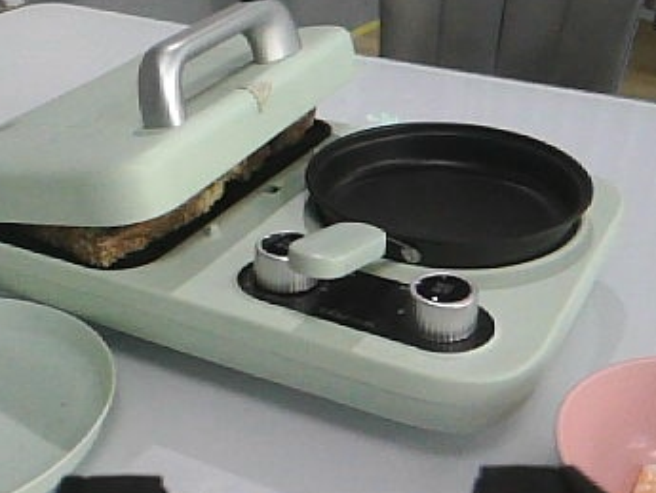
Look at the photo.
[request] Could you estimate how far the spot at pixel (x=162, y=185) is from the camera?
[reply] approximately 0.459 m
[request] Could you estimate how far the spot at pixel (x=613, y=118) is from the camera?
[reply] approximately 0.853 m
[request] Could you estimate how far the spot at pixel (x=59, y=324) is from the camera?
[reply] approximately 0.509 m
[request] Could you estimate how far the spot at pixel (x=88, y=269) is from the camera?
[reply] approximately 0.486 m
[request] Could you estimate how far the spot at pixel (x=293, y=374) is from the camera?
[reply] approximately 0.449 m
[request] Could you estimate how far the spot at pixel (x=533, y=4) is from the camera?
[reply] approximately 1.790 m
